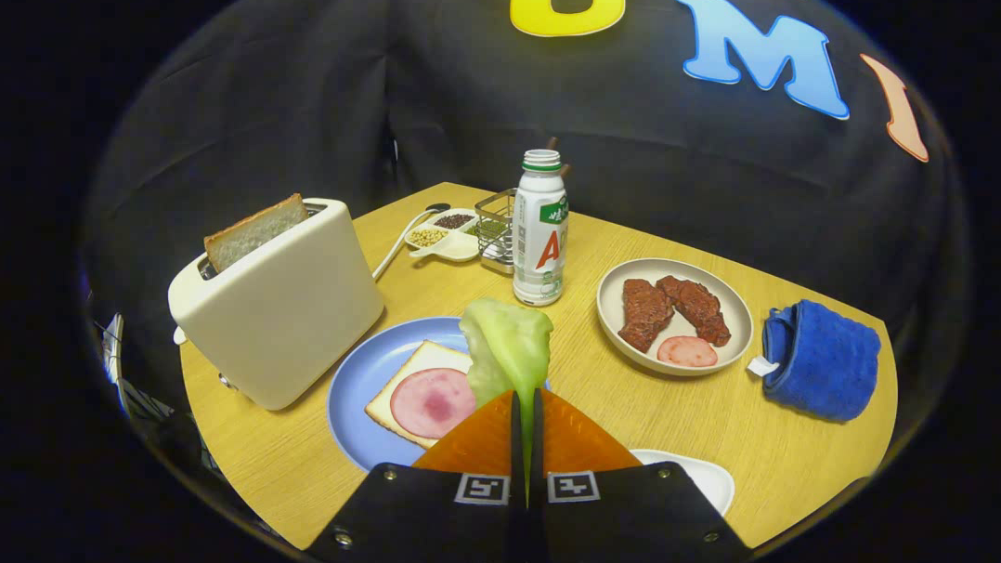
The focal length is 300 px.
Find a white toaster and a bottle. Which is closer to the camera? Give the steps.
White toaster: pixel (275, 317), depth ≈ 19.7 cm
Bottle: pixel (539, 203), depth ≈ 30.2 cm
Depths: 19.7 < 30.2
Answer: white toaster
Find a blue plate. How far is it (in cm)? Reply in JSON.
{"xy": [373, 447], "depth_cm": 18.9}
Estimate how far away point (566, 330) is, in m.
0.34
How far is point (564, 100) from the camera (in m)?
0.53
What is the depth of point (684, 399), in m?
0.24
